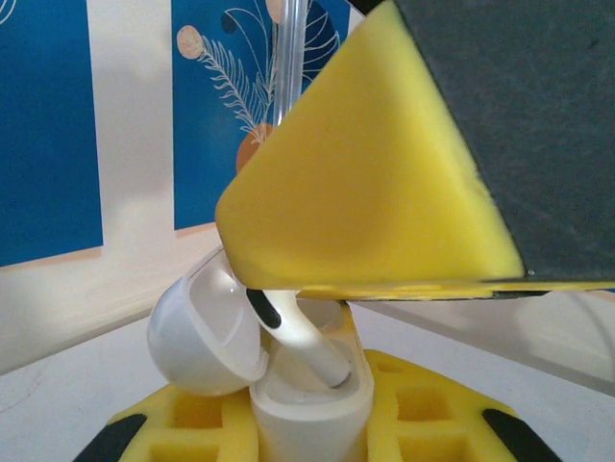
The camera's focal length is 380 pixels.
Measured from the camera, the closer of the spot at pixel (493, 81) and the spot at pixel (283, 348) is the spot at pixel (493, 81).
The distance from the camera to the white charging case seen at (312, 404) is 2.2 in.
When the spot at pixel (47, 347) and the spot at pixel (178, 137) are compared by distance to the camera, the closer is the spot at pixel (47, 347).
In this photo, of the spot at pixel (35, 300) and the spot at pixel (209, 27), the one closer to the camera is the spot at pixel (35, 300).
